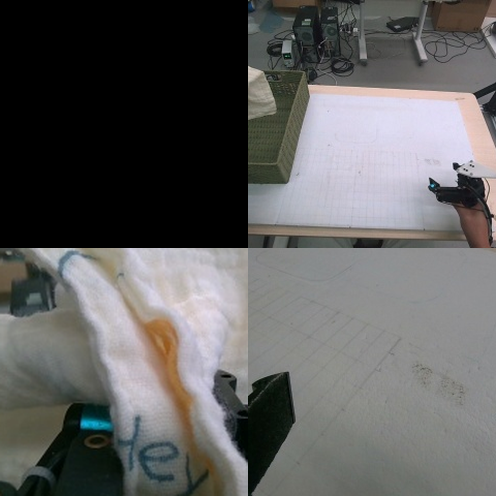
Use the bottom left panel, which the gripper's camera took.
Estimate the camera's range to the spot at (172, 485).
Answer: 7.1 cm
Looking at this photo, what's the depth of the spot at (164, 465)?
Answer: 7.1 cm
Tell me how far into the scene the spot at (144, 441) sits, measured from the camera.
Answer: 7.1 cm
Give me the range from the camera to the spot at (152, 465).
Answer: 7.1 cm
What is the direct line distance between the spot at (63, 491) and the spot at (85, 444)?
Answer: 1.6 cm
